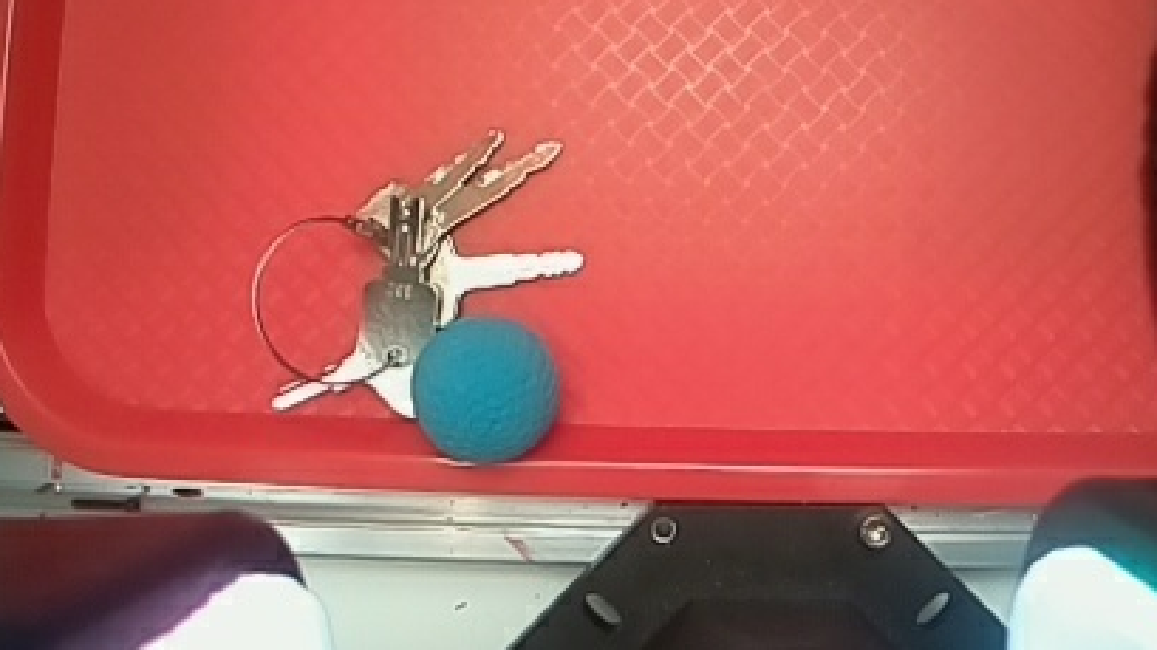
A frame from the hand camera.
**How far should the jaws open to grab the blue ball @ (490, 388) in centimetres? A rough figure will do. Return JSON.**
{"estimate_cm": 4}

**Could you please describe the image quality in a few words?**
Slightly soft and grainy

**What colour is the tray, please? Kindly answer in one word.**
Red

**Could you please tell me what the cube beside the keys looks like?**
The object beside the keys is actually a round blue ball, not a cube.

